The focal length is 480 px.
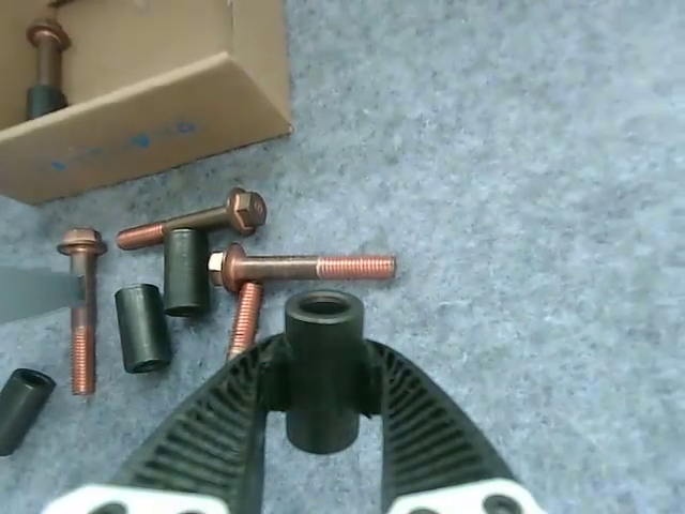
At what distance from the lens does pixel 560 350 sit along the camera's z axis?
6.42 inches

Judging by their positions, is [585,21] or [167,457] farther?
[585,21]

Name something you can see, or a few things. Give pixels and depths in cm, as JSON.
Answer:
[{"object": "grey counter", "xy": [513, 160], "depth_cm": 18.5}, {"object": "loose sleeves", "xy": [185, 269], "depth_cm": 20.0}, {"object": "black sleeve", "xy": [321, 321], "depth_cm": 10.2}]

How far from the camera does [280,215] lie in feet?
0.688

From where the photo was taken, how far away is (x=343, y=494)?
17.1 centimetres

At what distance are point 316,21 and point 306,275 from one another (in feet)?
0.417

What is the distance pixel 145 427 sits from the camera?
202mm

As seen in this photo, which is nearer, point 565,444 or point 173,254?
point 565,444

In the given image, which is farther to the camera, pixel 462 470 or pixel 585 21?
pixel 585 21

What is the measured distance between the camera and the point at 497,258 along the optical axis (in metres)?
0.177

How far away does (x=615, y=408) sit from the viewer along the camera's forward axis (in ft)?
0.505

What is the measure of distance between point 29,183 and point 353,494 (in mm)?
206

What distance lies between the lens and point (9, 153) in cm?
20.8

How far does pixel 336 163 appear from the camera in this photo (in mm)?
208

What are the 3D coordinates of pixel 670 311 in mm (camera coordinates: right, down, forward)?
(102, 17, 157)

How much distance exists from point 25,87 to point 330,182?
19.0 cm

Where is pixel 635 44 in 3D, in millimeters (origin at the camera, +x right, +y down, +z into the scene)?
(106, -81, 183)

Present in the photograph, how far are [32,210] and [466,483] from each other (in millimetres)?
268
